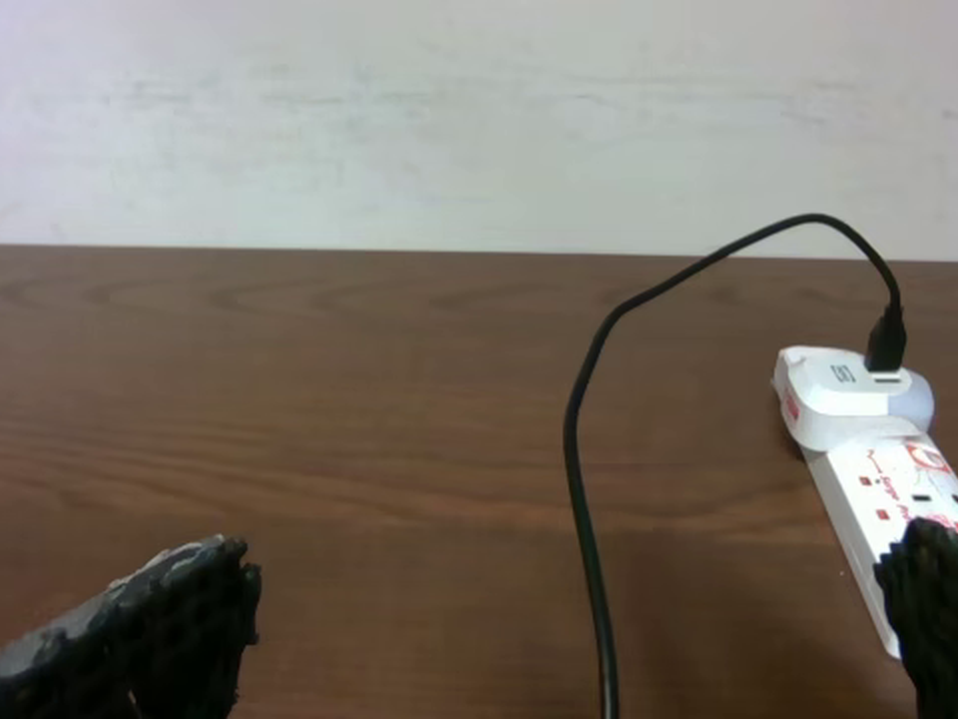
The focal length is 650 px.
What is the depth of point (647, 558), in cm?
30.0
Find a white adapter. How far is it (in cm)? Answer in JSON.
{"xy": [857, 410], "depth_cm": 33.1}
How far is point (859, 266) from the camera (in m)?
0.567
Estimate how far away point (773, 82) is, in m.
0.532
